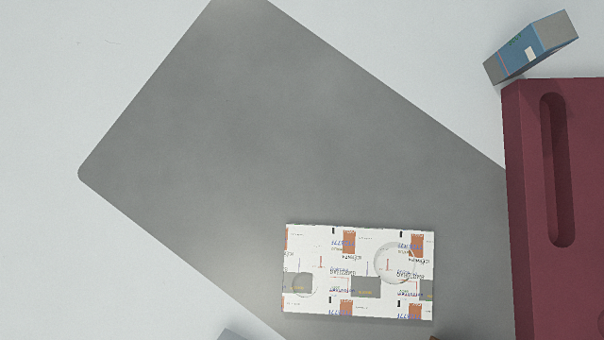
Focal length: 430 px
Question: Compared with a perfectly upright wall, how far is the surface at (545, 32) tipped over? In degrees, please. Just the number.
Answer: 90

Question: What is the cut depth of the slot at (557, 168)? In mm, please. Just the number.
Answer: 21

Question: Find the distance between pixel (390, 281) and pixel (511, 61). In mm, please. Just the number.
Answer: 189

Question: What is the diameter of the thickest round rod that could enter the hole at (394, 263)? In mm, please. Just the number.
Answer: 33

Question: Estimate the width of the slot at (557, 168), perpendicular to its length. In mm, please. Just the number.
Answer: 20

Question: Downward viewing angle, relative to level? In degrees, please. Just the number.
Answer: 85

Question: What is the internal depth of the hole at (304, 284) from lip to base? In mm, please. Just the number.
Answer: 3

